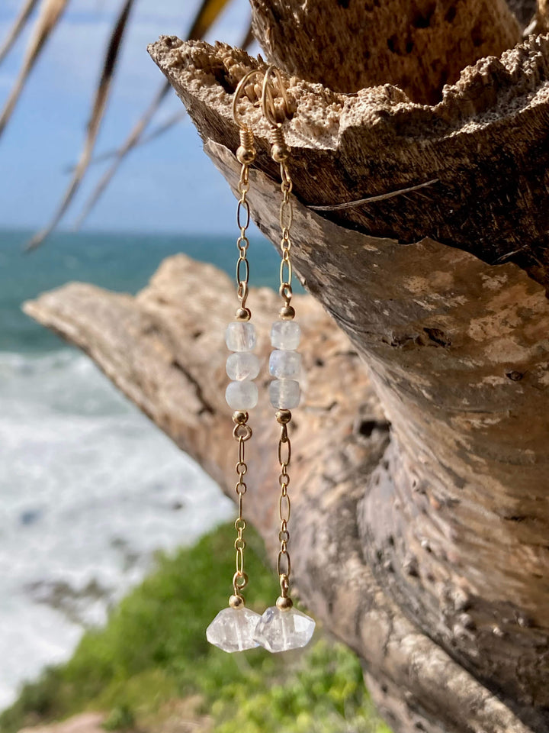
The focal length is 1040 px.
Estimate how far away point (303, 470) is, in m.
0.233
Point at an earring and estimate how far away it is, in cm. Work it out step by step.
Position in the image: (281, 395)
Opposite edges: (277, 70), (286, 647)
Apparent size = √((286 - 277)² + (647 - 70)²) = 577 px
True size ≈ 8.8 cm
Distance from the camera = focal length · true size / apparent size = 1040 · 8.8 / 577 = 15.9 cm
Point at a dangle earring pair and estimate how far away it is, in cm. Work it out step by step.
Position in the image: (247, 396)
Opposite edges: (265, 648), (270, 66)
Apparent size = √((270 - 265)² + (648 - 66)²) = 582 px
True size ≈ 8.9 cm
Distance from the camera = focal length · true size / apparent size = 1040 · 8.9 / 582 = 15.9 cm
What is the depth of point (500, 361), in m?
0.138
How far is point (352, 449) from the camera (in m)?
0.231
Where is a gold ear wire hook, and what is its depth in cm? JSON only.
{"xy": [271, 98], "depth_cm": 13.0}
